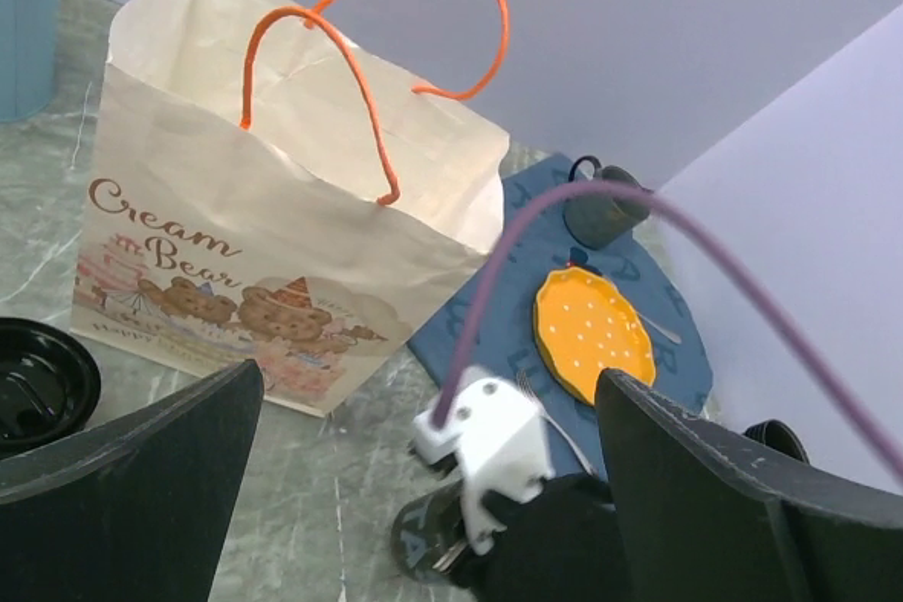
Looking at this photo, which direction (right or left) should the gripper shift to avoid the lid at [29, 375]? Right
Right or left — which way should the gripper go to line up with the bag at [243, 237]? Left
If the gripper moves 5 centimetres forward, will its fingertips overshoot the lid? No
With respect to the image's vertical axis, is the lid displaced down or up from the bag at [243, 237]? Down
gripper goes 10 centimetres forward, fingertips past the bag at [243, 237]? No
